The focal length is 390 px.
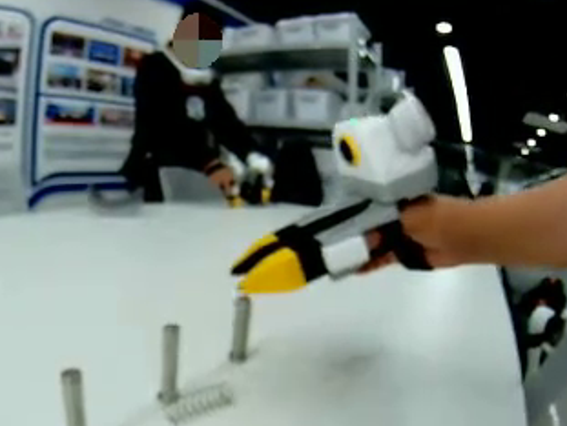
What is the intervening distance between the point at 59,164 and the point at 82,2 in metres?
1.121

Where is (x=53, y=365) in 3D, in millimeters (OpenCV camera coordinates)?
(-181, 121, 252)

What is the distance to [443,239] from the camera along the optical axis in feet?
0.985

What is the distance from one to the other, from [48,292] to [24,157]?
193.8cm

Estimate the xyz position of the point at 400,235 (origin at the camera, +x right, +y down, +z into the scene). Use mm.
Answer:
(92, 15, 293)

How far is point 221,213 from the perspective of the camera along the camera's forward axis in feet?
4.097

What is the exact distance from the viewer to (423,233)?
298mm

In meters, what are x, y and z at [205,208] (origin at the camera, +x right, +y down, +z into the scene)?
(-0.281, -0.018, 1.376)

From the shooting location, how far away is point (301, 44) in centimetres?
245.7

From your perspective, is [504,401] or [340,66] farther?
[340,66]

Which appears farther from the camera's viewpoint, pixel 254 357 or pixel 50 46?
pixel 50 46

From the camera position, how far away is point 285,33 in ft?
8.431

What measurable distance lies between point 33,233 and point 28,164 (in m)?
1.552

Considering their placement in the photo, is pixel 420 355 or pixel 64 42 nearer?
pixel 420 355

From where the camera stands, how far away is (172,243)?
0.750 m

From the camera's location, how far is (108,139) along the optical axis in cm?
237.5

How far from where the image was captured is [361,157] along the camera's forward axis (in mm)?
294

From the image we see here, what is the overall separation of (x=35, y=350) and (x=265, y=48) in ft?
8.676

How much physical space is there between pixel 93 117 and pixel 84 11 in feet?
2.457

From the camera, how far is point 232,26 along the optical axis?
129.48 inches

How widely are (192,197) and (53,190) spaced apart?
115.6 centimetres

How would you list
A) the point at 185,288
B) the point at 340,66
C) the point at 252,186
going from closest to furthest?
the point at 185,288, the point at 252,186, the point at 340,66

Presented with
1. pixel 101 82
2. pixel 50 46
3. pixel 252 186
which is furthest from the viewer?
pixel 101 82
